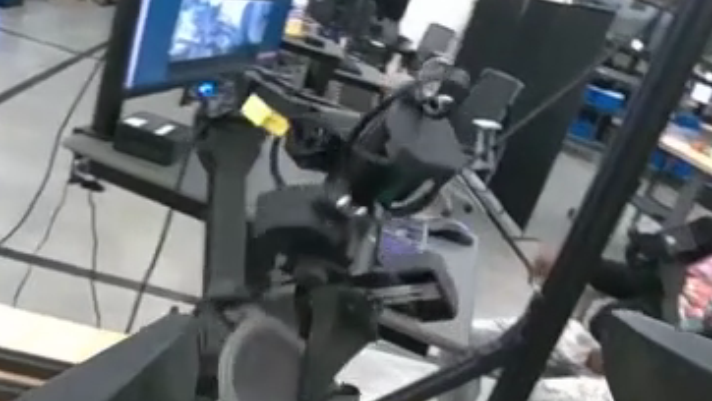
[INFO] Distance (point <427, 95>, point <44, 191>) (feet): 9.6
[INFO] point <58, 175> z-depth (feet): 10.4
[INFO] point <587, 160>-point <24, 156> closer to camera: point <24, 156>
[INFO] point <473, 240> depth estimate (feet): 5.0
[INFO] point <335, 2> distance from viewpoint (feet): 12.2
